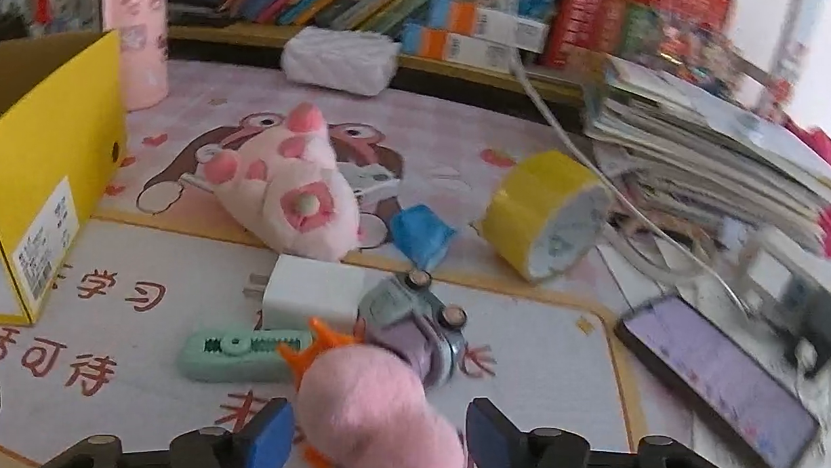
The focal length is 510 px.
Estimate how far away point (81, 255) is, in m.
0.294
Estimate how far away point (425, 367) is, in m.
0.232
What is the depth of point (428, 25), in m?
0.569
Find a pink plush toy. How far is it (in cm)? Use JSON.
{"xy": [377, 435], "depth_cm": 18.5}
